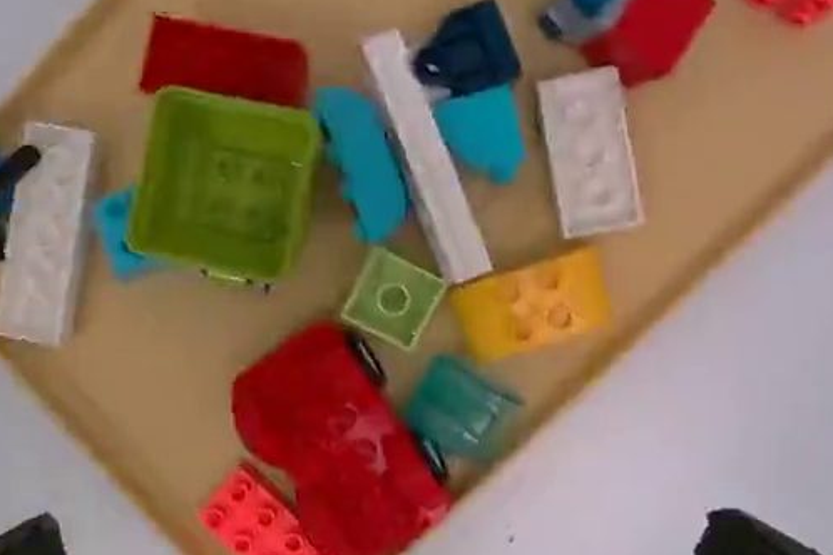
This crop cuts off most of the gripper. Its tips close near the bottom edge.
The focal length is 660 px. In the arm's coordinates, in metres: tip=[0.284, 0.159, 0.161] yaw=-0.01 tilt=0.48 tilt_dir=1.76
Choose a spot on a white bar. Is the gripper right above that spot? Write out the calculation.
White bar: at (429, 156)
Spot straight below the gripper: (430, 402)
Gap right in the image ~ 0.002 m
Gap up in the image ~ 0.094 m
Image right, in the arm's axes = (cos(yaw), sin(yaw)) = (cos(-0.01), sin(-0.01)) = (1.000, -0.010)
Image up, in the arm's axes = (-sin(yaw), cos(yaw)) = (0.010, 1.000)
Move = gap right * image right + gap up * image up = 0.002 * (1.000, -0.010) + 0.094 * (0.010, 1.000) = (0.003, 0.094) m
Goal = tip + move = (0.284, 0.159) + (0.003, 0.094) = (0.287, 0.253) m
Length of the move = sqrt(0.003**2 + 0.094**2) = 0.094 m
Lined up (within 0.02 m)? 0.094 >= 0.02, so no
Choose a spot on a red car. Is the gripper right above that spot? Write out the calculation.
Red car: at (338, 440)
Spot straight below the gripper: (430, 402)
Gap right in the image ~ -0.036 m
Gap up in the image ~ -0.014 m
Image right, in the arm's axes = (cos(yaw), sin(yaw)) = (cos(-0.01), sin(-0.01)) = (1.000, -0.010)
Image up, in the arm's axes = (-sin(yaw), cos(yaw)) = (0.010, 1.000)
Move = gap right * image right + gap up * image up = -0.036 * (1.000, -0.010) + (-0.014) * (0.010, 1.000) = (-0.036, -0.014) m
Goal = tip + move = (0.284, 0.159) + (-0.036, -0.014) = (0.248, 0.145) m
Length of the move = sqrt((-0.036)**2 + (-0.014)**2) = 0.039 m
Lined up (within 0.02 m)? 0.039 >= 0.02, so no
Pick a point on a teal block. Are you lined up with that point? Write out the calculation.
Teal block: at (462, 408)
Spot straight below the gripper: (430, 402)
Gap right in the image ~ 0.013 m
Gap up in the image ~ -0.003 m
Image right, in the arm's axes = (cos(yaw), sin(yaw)) = (cos(-0.01), sin(-0.01)) = (1.000, -0.010)
Image up, in the arm's axes = (-sin(yaw), cos(yaw)) = (0.010, 1.000)
Move = gap right * image right + gap up * image up = 0.013 * (1.000, -0.010) + (-0.003) * (0.010, 1.000) = (0.013, -0.003) m
Goal = tip + move = (0.284, 0.159) + (0.013, -0.003) = (0.297, 0.156) m
Length of the move = sqrt(0.013**2 + (-0.003)**2) = 0.013 m
Lined up (within 0.02 m)? 0.013 < 0.02, so yes
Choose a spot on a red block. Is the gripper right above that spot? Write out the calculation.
Red block: at (273, 537)
Spot straight below the gripper: (430, 402)
Gap right in the image ~ -0.068 m
Gap up in the image ~ -0.061 m
Image right, in the arm's axes = (cos(yaw), sin(yaw)) = (cos(-0.01), sin(-0.01)) = (1.000, -0.010)
Image up, in the arm's axes = (-sin(yaw), cos(yaw)) = (0.010, 1.000)
Move = gap right * image right + gap up * image up = -0.068 * (1.000, -0.010) + (-0.061) * (0.010, 1.000) = (-0.069, -0.060) m
Goal = tip + move = (0.284, 0.159) + (-0.069, -0.060) = (0.215, 0.099) m
Length of the move = sqrt((-0.069)**2 + (-0.060)**2) = 0.091 m
Lined up (within 0.02 m)? 0.091 >= 0.02, so no
